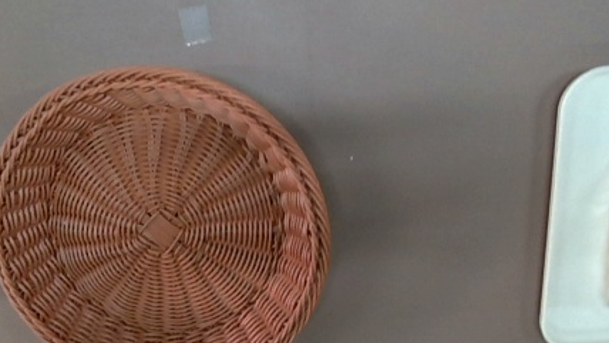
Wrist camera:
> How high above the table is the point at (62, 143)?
0.021 m
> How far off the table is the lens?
0.489 m
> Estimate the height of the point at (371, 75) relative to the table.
0.000 m
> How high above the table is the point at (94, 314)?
0.017 m
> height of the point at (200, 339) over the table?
0.019 m
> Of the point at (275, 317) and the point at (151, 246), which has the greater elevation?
the point at (275, 317)
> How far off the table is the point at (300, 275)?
0.046 m
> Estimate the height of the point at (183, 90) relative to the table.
0.053 m
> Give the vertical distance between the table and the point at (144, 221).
0.015 m
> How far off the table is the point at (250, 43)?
0.000 m
